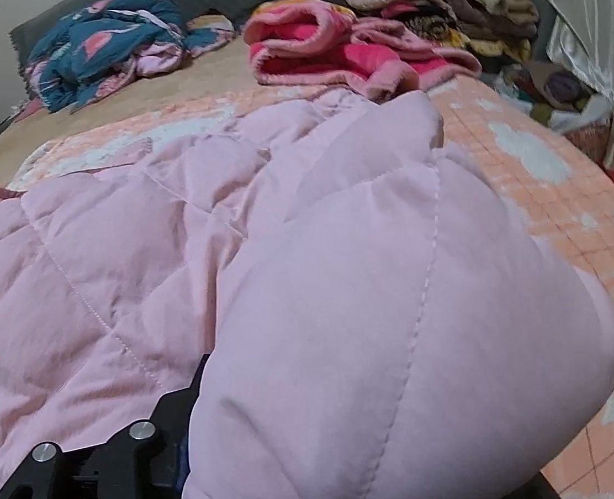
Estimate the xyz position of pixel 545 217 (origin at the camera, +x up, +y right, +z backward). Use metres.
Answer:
(0.036, 0.223, -0.259)

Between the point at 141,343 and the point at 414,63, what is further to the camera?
the point at 414,63

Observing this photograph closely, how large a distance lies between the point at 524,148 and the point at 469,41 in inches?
49.12

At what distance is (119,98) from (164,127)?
49.4cm

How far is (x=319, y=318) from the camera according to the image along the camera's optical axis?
0.197ft

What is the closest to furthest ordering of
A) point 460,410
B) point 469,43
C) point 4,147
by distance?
1. point 460,410
2. point 4,147
3. point 469,43

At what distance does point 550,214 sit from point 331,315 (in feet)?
1.011

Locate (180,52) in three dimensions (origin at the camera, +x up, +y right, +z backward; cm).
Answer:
(64.7, -38.5, -90.3)

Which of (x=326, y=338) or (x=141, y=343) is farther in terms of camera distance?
(x=141, y=343)

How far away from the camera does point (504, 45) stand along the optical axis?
3.879ft

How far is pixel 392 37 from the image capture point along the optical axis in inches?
22.41

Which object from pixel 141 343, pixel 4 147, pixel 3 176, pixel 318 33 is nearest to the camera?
pixel 141 343

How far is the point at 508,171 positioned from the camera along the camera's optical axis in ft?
1.039

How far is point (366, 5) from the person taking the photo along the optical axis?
4.253 ft

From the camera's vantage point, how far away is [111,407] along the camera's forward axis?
10.0 centimetres

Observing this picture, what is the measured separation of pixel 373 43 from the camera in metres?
0.570

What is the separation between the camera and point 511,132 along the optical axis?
15.16 inches

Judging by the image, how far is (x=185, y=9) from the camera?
1.434m

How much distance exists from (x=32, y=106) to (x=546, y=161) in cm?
207.8

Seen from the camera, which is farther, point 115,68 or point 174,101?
point 115,68

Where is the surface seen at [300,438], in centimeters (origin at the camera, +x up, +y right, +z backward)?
(-3.2, -0.1, -5.1)

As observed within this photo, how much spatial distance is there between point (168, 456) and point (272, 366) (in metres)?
0.034

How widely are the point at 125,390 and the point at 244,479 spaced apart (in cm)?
8.0
